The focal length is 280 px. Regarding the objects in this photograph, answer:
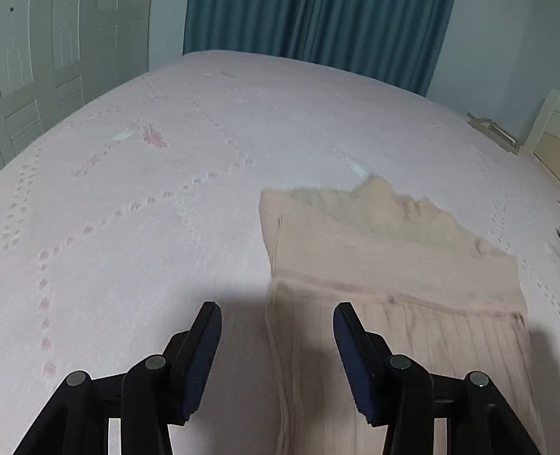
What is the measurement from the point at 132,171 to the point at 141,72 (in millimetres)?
1920

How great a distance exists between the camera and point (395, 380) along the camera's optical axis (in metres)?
0.07

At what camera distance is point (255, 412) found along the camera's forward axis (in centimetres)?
18.0

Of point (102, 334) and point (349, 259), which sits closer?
point (102, 334)

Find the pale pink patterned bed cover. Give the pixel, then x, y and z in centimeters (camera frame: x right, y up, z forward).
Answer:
(123, 218), at (-18.9, 1.3, 30.2)

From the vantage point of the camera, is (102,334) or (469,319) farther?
(469,319)

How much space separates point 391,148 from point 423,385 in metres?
0.61

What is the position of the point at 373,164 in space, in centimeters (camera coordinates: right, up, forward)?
(17.9, 12.3, 51.1)

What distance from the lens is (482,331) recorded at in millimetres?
249

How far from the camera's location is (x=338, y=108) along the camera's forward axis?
28.28 inches

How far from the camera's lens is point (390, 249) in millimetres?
328

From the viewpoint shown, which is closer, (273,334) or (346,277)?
(273,334)

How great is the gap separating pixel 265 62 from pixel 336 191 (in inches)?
37.50

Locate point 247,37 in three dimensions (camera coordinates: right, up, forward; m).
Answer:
(-0.222, 1.343, 1.637)

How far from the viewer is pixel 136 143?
1.414 feet

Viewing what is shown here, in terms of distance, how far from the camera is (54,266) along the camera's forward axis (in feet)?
0.76

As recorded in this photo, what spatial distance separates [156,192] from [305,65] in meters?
1.12

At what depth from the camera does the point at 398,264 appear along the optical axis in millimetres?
309

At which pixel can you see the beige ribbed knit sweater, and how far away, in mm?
[395, 281], 289 mm
